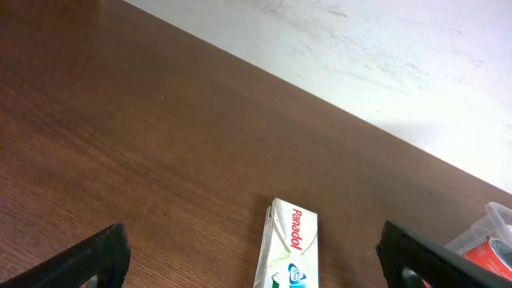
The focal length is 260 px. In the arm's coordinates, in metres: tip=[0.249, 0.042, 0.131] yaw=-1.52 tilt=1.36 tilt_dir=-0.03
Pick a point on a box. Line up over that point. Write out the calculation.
Box: at (286, 269)
Spot straight below the gripper: below the image
Gap right in the image ≈ 0.073 m
Gap up in the image ≈ 0.053 m
Image right, in the arm's axes = (cos(yaw), sin(yaw)) = (cos(-1.52), sin(-1.52)) = (0.051, -0.999)
Image up, in the arm's axes = (-sin(yaw), cos(yaw)) = (0.999, 0.051)
Move = gap right * image right + gap up * image up = 0.073 * (0.051, -0.999) + 0.053 * (0.999, 0.051) = (0.057, -0.070) m
Goal = tip + move = (0.249, 0.042) + (0.057, -0.070) = (0.306, -0.028) m
Length of the move = sqrt(0.057^2 + (-0.070)^2) = 0.090 m
Lined up to begin with (within 0.02 m)? 0.090 >= 0.02, so no
